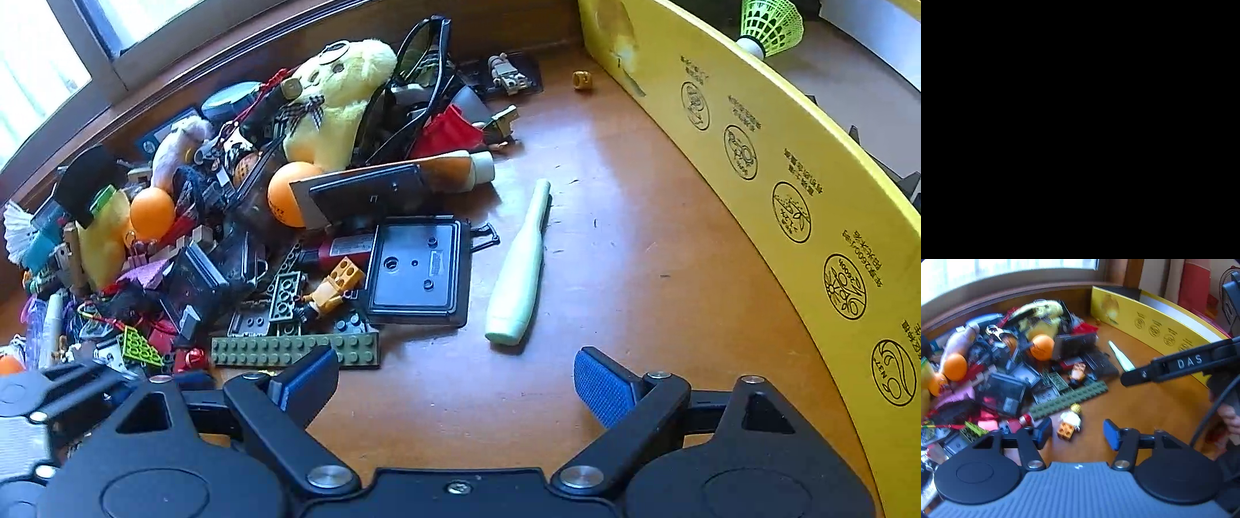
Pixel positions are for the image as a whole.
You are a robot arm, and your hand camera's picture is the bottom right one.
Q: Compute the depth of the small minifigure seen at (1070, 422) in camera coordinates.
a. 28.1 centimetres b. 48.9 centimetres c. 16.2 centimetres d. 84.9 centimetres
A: c. 16.2 centimetres
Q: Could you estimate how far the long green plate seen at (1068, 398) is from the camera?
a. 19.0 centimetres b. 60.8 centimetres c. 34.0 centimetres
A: a. 19.0 centimetres
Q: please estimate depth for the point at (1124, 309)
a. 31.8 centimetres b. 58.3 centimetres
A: a. 31.8 centimetres
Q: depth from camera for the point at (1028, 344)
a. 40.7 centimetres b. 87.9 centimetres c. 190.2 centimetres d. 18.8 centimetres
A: d. 18.8 centimetres
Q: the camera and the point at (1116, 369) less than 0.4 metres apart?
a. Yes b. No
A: a. Yes
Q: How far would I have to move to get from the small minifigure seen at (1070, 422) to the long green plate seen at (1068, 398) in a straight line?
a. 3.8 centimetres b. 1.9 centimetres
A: a. 3.8 centimetres
